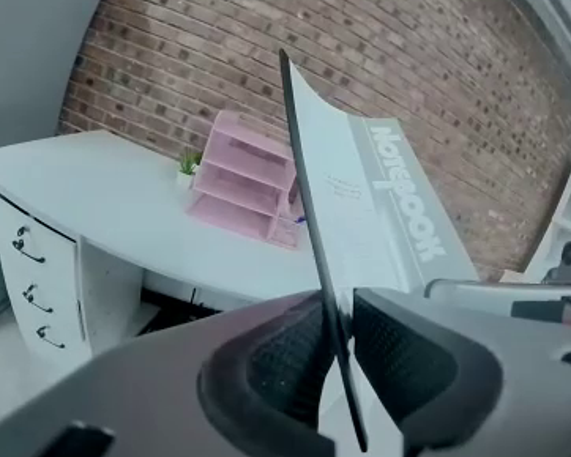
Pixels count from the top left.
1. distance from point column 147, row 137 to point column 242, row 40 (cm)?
approx. 53.6 cm
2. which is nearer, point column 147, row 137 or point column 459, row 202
point column 147, row 137
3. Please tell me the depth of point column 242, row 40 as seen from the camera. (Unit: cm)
approx. 73.3 cm
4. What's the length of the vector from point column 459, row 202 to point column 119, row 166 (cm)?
approx. 160.0 cm
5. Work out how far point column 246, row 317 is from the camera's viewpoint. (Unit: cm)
approx. 9.3 cm
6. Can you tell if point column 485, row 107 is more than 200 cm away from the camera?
no
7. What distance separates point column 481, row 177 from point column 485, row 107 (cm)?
approx. 41.9 cm
